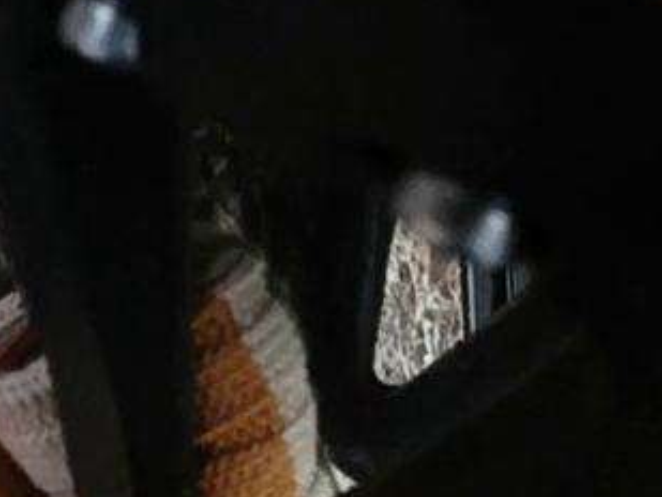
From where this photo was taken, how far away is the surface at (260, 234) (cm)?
~10.3 cm
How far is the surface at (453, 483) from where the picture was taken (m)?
~0.042 m
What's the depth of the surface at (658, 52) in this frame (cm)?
~2.4 cm
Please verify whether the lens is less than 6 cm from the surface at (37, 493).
no
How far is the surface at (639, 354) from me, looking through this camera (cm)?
~3.0 cm
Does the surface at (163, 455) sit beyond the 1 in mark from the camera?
yes
